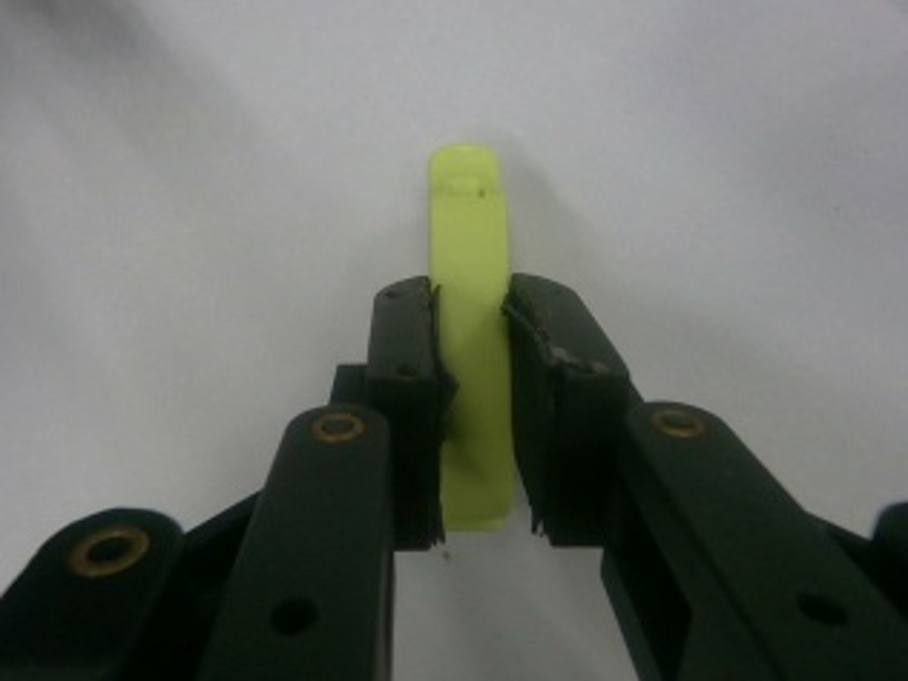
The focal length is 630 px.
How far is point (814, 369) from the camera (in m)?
0.107
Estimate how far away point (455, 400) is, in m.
0.094
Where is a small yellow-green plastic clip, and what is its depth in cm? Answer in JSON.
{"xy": [469, 234], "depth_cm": 9.6}
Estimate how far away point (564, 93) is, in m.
0.127
